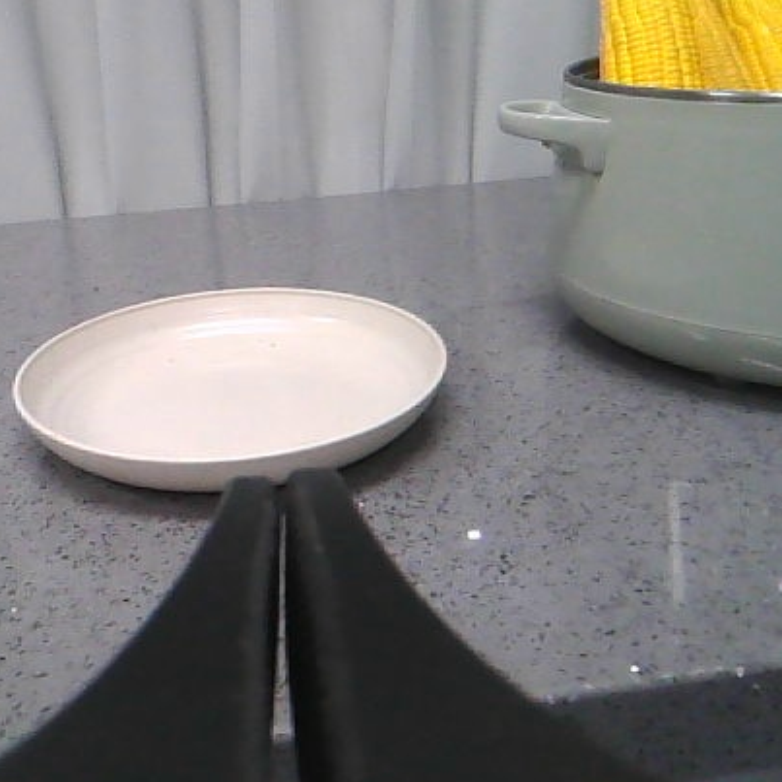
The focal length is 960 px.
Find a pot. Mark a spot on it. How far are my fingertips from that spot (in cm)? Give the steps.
Where the fingertips would meet: at (278, 540), depth ≈ 12.0 cm
Pot: at (738, 239), depth ≈ 39.5 cm
Forward = object depth − fingertip depth = 39.5 − 12.0 = 27.5 cm
Right of the fingertips ≈ 18.8 cm
Down from the fingertips ≈ -5.5 cm
Straight-line distance = √(forward² + right² + down²) = √(27.5² + 18.8² + (-5.5)²) = 33.8 cm
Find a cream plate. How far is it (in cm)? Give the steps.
Pixel: (198, 391)
Opposite edges: (19, 412), (445, 365)
Size in the image = √((445 − 19)² + (412 − 365)²) = 429 px
Actual size ≈ 18.5 cm
Depth = focal length × actual size ÷ size in the image = 960 × 18.5 ÷ 429 = 41.4 cm
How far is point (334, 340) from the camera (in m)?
0.496
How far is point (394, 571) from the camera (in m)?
0.092
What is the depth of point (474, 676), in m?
0.075
